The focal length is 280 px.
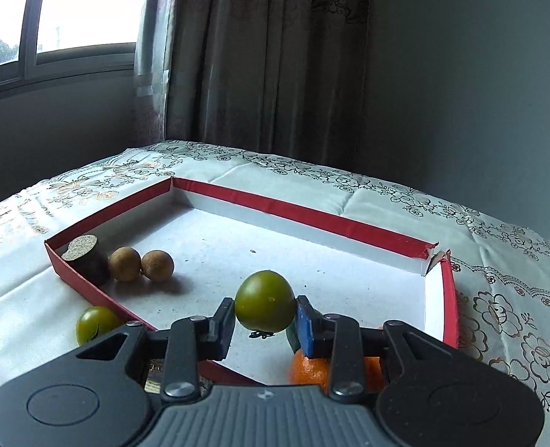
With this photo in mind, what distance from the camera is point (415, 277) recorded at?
9.99 inches

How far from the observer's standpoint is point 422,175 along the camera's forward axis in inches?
40.22

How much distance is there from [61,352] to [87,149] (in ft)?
2.515

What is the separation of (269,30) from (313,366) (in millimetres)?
897

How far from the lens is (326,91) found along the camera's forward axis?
1.041 meters

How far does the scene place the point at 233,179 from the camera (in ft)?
1.445

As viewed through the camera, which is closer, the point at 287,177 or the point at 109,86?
the point at 287,177

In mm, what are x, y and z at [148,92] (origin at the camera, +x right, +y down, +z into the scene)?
(-344, -368, 682)

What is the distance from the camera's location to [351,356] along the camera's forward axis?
0.227 ft

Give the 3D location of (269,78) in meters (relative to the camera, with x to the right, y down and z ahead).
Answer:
(-0.013, -0.450, 0.808)

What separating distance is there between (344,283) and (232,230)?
5.03 inches

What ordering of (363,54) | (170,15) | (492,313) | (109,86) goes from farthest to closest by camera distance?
(363,54)
(109,86)
(170,15)
(492,313)

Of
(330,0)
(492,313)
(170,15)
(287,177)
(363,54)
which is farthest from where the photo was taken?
(363,54)

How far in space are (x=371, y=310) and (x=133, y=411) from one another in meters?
0.204

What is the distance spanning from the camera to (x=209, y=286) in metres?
0.222

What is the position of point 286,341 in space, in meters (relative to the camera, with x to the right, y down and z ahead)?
(0.009, 0.079, 0.183)

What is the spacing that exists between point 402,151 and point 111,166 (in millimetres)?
1031

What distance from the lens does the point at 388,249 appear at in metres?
0.266

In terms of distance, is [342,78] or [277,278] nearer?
[277,278]

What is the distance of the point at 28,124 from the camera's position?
1.818 ft

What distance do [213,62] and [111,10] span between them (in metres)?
0.425

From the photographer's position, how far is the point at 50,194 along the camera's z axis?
0.349 meters
